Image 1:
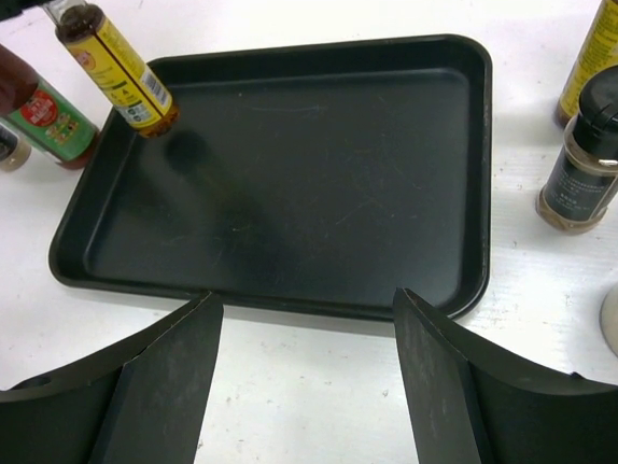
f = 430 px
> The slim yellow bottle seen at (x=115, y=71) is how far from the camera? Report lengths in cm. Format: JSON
{"answer_cm": 32.9}
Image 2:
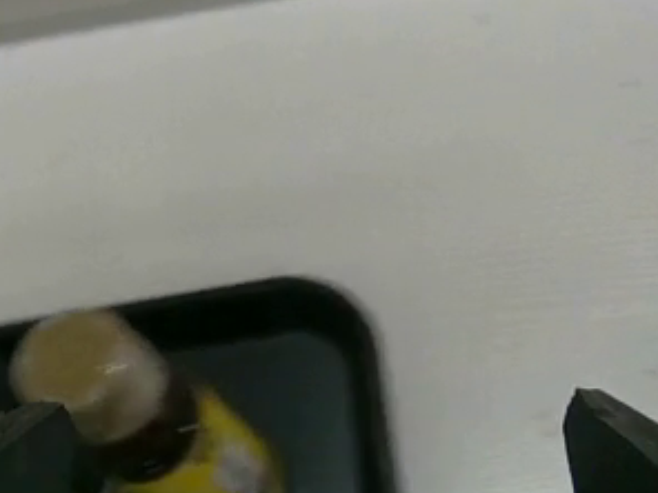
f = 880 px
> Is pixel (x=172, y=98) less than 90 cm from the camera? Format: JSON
{"answer": true}
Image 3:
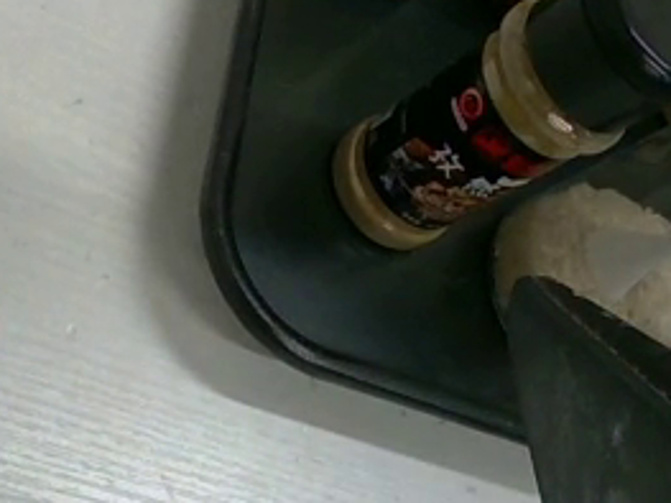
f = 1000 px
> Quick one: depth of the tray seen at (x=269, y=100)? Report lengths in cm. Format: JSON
{"answer_cm": 28.7}
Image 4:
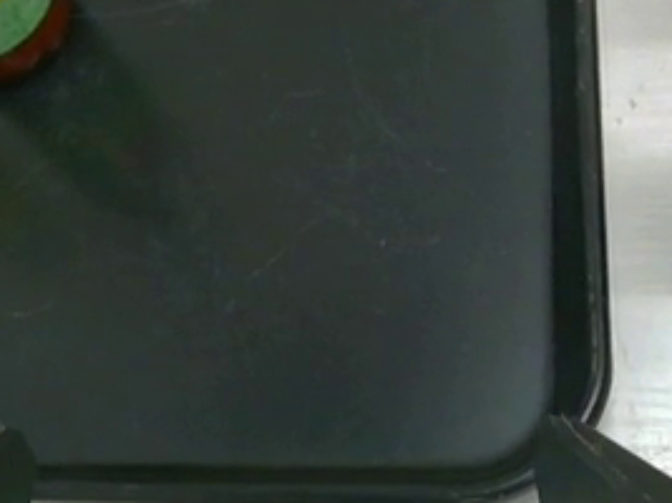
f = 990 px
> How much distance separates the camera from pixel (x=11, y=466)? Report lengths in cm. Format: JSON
{"answer_cm": 13.9}
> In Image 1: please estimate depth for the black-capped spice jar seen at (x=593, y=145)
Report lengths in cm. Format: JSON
{"answer_cm": 20.4}
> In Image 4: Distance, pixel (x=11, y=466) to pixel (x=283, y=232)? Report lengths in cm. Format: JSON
{"answer_cm": 18.0}
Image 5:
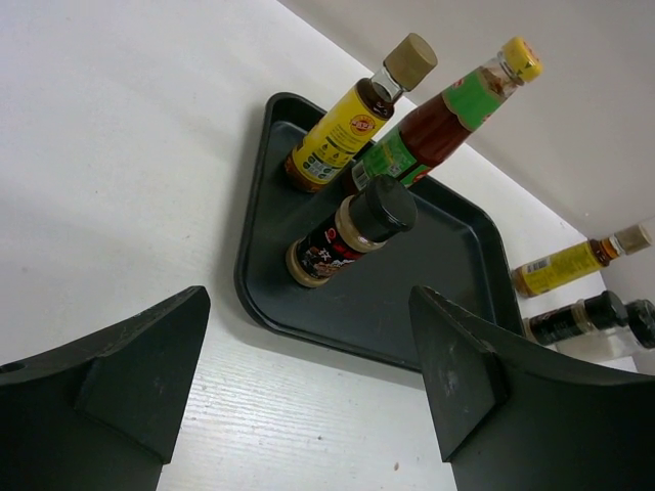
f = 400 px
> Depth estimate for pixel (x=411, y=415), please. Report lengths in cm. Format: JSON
{"answer_cm": 32.5}
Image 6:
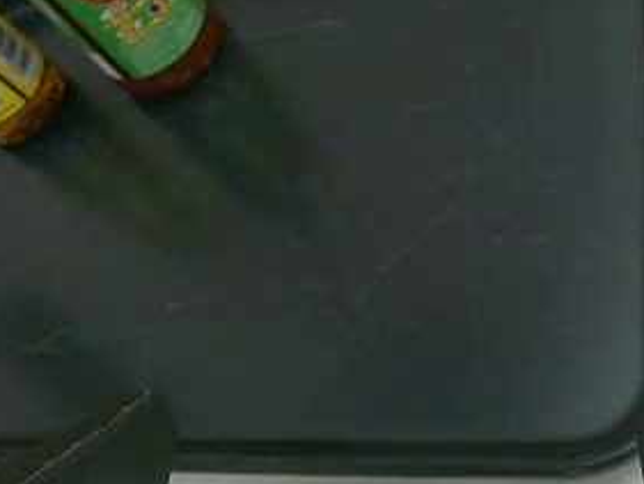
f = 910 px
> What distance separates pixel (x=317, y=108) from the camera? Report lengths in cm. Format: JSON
{"answer_cm": 35.8}
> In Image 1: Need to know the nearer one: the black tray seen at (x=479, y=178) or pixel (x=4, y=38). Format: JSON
{"answer": "black tray seen at (x=479, y=178)"}
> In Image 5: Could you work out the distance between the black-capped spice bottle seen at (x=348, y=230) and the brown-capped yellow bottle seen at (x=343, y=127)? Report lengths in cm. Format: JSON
{"answer_cm": 9.3}
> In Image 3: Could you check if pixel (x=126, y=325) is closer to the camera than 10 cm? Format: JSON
{"answer": false}
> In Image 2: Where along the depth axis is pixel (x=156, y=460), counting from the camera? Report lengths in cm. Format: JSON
{"answer_cm": 23.6}
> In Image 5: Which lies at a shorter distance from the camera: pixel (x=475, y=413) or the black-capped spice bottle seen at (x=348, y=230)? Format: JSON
{"answer": "pixel (x=475, y=413)"}
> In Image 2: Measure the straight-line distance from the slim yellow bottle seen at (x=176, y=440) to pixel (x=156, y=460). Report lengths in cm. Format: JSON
{"answer_cm": 0.8}
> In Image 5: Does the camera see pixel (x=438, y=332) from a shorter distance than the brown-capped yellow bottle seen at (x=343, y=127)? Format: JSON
{"answer": true}
